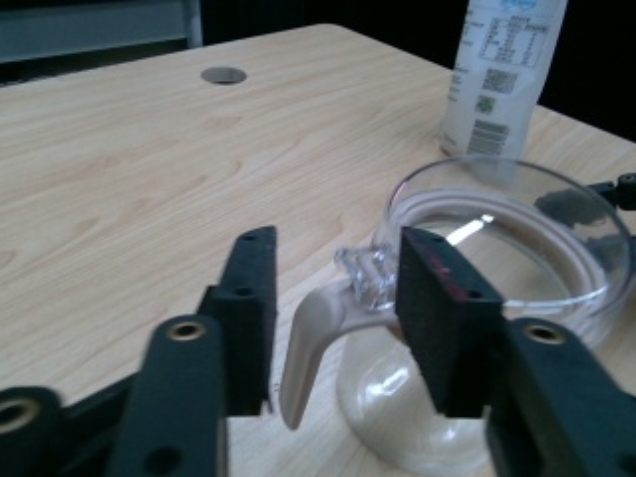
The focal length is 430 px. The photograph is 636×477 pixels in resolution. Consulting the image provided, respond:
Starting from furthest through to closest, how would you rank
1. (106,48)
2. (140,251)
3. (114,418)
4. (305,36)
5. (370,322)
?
(106,48), (305,36), (140,251), (370,322), (114,418)

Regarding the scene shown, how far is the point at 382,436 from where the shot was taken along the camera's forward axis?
0.193 meters

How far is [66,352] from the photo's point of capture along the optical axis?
0.204 m

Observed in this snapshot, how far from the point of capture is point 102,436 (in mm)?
60

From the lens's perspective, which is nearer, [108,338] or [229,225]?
[108,338]

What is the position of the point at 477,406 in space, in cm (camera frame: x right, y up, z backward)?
(2.9, -3.0, -7.9)

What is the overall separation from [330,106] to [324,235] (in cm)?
19.4

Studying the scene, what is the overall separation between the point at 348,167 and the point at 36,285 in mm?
234

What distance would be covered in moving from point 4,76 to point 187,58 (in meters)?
1.259

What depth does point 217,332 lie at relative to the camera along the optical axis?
68 mm

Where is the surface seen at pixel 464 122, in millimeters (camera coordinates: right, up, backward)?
(115, 92, -347)

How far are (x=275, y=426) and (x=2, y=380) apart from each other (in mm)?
127

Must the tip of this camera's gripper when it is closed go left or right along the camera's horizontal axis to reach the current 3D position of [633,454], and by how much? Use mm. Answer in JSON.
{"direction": "right", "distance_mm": 30}

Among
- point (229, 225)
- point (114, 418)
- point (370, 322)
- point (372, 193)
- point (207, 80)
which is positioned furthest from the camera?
point (207, 80)

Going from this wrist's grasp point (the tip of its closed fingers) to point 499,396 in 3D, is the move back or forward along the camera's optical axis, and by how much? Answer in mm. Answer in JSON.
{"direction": "back", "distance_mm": 42}

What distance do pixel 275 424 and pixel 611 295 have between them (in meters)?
0.139

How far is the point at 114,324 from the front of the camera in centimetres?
21.9

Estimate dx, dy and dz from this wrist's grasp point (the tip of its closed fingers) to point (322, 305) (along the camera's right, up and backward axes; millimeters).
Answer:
(-3, -13, -18)

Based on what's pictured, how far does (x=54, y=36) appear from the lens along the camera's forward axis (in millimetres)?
1360

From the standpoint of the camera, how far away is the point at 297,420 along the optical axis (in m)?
0.160

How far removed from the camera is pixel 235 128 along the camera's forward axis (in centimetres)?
38.2

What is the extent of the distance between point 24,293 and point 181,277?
84mm

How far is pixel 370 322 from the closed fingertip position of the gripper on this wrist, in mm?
26

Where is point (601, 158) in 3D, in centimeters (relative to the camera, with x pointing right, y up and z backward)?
(26.3, 7.5, -41.2)

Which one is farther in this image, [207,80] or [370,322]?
[207,80]

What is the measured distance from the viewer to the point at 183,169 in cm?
32.6

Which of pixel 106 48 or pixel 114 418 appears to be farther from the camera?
pixel 106 48
